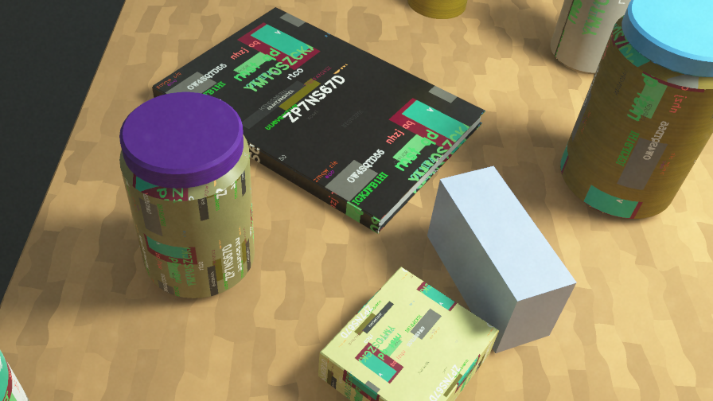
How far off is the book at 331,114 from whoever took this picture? The book at 331,114 sits about 57.6 centimeters away.
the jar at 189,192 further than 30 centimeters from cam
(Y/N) Y
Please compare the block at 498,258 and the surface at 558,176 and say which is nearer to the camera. The closer one is the block at 498,258.
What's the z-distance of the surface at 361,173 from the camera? Close to 53.3 centimeters.
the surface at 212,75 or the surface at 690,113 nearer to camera Closer: the surface at 690,113
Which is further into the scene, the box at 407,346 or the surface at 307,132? The surface at 307,132, by depth.
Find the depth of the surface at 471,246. The surface at 471,246 sits about 45.1 centimeters away.
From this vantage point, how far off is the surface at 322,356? I'd say 41.4 centimeters.
